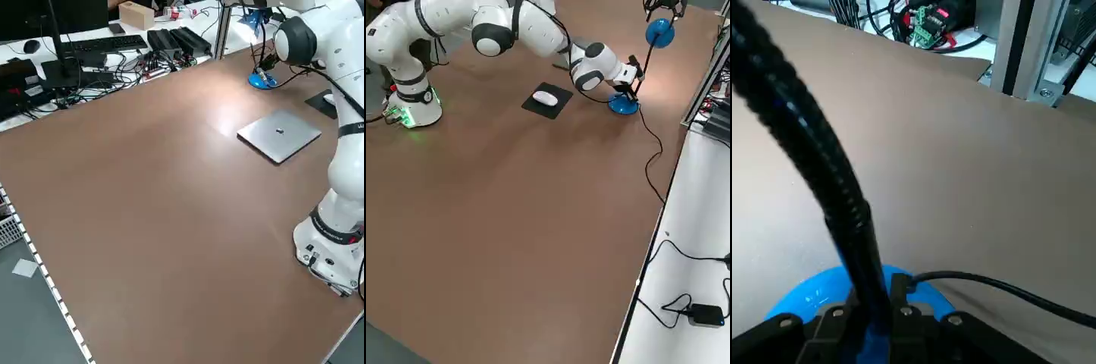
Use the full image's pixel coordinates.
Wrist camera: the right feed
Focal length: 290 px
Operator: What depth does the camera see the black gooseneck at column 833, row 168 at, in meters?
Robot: 0.056 meters.
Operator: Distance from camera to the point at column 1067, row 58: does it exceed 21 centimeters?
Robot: Yes.
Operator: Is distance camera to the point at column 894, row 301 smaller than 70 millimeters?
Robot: No.
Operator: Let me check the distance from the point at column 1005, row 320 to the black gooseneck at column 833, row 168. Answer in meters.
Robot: 0.164 meters.
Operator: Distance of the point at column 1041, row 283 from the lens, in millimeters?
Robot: 189 millimeters.
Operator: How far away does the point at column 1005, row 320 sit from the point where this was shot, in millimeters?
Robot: 178 millimeters.
